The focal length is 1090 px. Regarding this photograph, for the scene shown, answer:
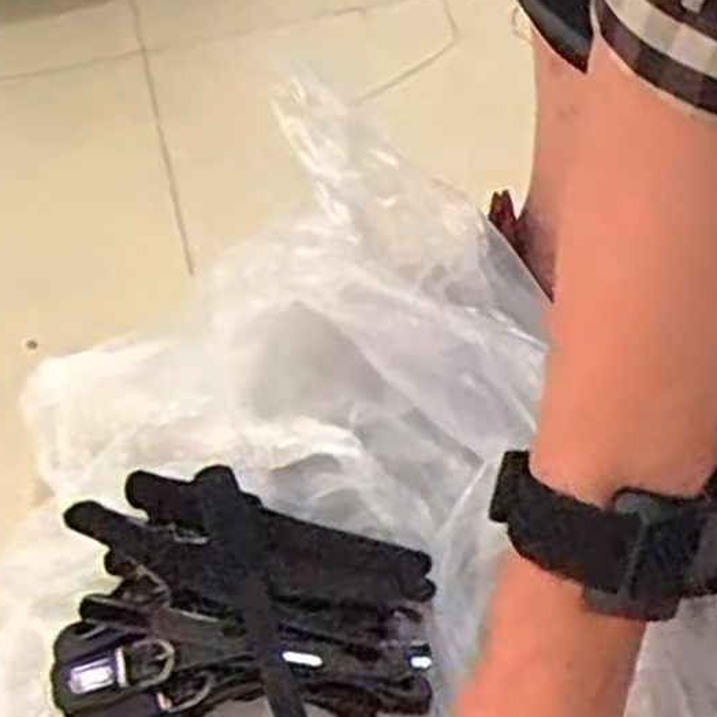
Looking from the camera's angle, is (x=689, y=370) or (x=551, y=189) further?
(x=551, y=189)

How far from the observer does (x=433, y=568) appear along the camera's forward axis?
1.482ft

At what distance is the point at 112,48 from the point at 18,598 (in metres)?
0.413

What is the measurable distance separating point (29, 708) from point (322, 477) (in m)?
0.147

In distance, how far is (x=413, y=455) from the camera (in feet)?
1.542

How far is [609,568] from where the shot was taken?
0.952ft

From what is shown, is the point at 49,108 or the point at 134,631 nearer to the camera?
the point at 134,631

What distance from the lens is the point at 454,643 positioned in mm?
446

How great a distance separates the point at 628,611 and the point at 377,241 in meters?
0.186

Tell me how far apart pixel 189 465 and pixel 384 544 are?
9.8 centimetres

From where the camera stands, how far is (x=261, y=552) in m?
0.462

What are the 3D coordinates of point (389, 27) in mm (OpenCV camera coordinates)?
(23, -232, 756)

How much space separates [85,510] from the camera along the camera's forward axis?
45.7 centimetres

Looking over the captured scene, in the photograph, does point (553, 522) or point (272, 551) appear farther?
point (272, 551)

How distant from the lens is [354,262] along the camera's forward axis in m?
0.426

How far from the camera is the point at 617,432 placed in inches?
11.22

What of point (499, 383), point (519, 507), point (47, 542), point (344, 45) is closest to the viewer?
point (519, 507)

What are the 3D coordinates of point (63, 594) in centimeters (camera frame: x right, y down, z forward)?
(-12.5, 10.2, 50.0)

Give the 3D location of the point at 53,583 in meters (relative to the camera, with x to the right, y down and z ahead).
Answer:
(-0.130, 0.097, 0.502)

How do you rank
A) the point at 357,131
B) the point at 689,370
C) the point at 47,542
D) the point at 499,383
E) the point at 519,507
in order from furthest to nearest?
the point at 47,542
the point at 357,131
the point at 499,383
the point at 519,507
the point at 689,370

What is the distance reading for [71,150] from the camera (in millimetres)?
743

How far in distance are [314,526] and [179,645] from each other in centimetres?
7.1

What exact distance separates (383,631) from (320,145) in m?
0.197
